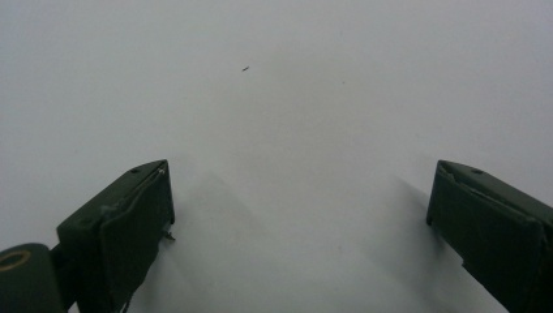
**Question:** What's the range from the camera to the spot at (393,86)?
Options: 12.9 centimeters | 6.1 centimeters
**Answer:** 12.9 centimeters

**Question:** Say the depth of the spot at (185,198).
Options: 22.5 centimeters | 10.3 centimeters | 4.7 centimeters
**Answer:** 10.3 centimeters

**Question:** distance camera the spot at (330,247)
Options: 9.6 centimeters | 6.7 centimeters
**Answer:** 9.6 centimeters

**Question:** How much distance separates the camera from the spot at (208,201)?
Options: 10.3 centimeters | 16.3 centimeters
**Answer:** 10.3 centimeters

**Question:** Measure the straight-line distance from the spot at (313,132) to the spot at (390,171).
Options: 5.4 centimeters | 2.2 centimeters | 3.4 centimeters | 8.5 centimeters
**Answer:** 3.4 centimeters

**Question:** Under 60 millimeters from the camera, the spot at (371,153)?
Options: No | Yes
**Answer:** No

